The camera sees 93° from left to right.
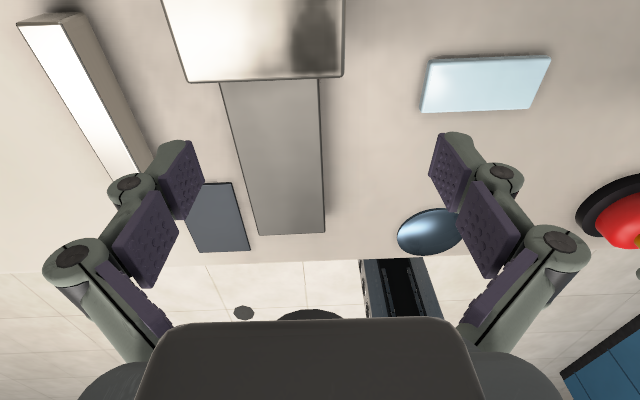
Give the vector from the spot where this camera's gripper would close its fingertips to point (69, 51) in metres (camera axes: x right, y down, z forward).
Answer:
(-0.133, -0.060, 0.024)

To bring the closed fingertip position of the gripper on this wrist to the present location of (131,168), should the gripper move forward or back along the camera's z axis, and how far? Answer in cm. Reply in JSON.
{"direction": "forward", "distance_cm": 7.5}

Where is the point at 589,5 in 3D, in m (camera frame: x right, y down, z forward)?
(0.156, -0.113, 0.175)

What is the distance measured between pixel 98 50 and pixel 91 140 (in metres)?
0.056

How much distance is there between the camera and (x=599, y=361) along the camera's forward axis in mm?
2805

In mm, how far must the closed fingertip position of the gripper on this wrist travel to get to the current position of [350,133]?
97

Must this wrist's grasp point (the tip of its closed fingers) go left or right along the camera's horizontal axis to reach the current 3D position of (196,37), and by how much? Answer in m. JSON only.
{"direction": "left", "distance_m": 0.043}

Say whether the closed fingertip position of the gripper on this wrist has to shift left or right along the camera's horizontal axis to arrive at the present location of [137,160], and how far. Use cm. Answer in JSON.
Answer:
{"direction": "left", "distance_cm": 12.7}

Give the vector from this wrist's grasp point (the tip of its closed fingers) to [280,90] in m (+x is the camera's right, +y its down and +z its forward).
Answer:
(-0.022, -0.046, 0.043)

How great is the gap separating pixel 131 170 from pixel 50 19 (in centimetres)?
9.3

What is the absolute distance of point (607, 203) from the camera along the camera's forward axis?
26.6 centimetres

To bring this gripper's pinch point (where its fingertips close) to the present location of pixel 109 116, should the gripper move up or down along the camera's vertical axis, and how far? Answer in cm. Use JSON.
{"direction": "up", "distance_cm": 3.2}

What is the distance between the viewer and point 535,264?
0.078 meters

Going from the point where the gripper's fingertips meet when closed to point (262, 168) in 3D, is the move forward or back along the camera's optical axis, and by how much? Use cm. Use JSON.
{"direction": "forward", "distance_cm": 8.1}

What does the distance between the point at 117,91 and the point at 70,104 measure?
0.088 ft

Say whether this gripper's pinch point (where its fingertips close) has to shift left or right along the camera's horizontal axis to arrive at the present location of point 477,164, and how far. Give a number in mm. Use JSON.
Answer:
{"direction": "right", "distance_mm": 60}

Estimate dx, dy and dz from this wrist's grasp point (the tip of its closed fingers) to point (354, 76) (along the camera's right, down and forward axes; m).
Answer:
(0.025, -0.061, 0.060)

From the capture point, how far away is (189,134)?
224mm

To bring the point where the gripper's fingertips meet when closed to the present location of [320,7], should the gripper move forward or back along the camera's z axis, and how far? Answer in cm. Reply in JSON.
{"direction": "back", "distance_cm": 3.4}

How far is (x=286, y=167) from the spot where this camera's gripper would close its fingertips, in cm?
8.4
